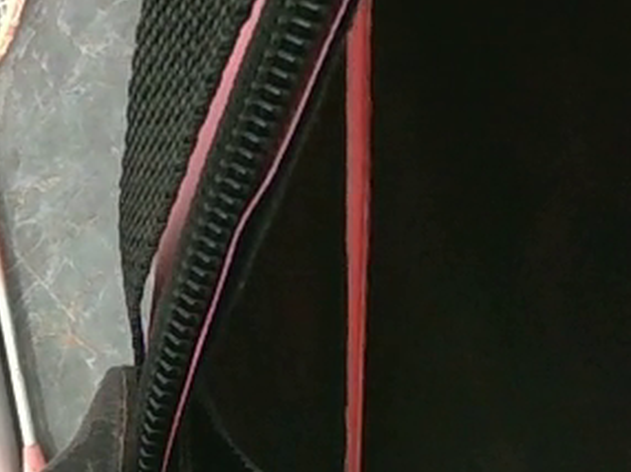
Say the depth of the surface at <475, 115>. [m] 0.245m.
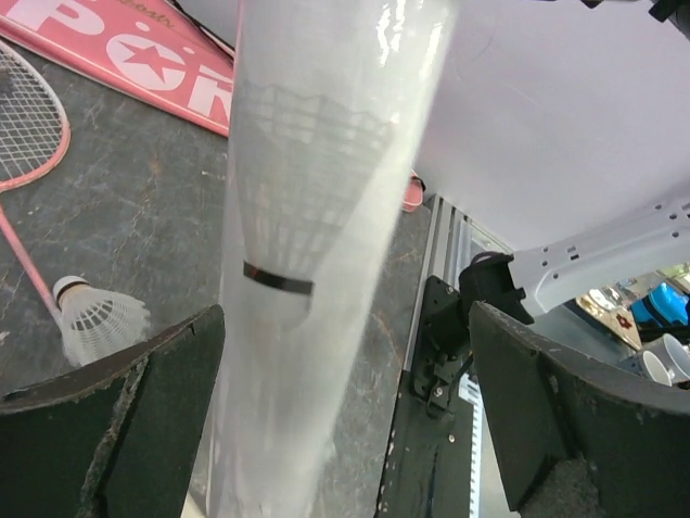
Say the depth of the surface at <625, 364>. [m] 0.697m.
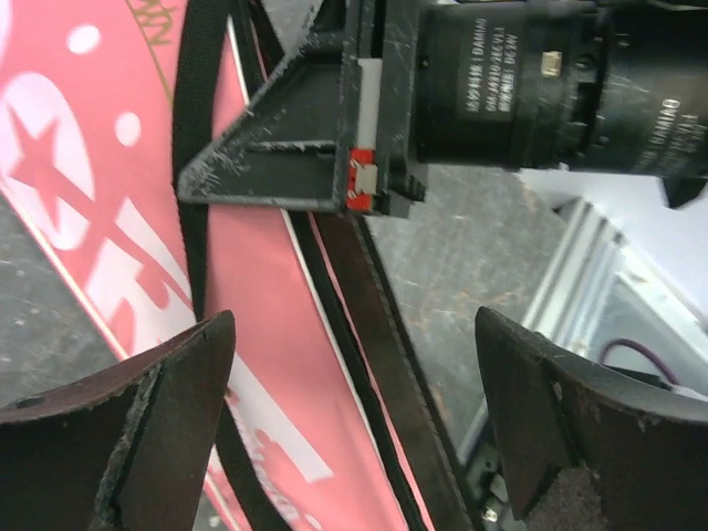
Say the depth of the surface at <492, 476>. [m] 0.395m.
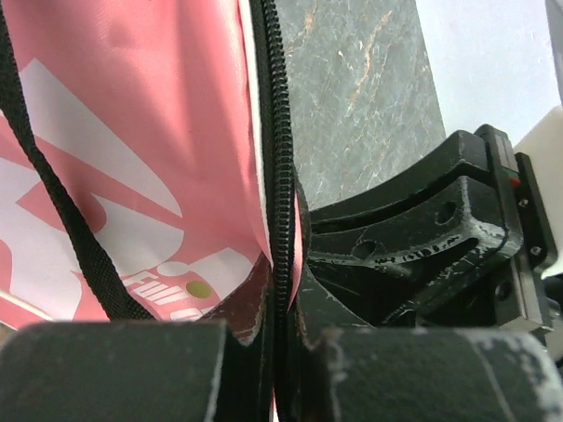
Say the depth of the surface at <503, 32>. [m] 0.523m.
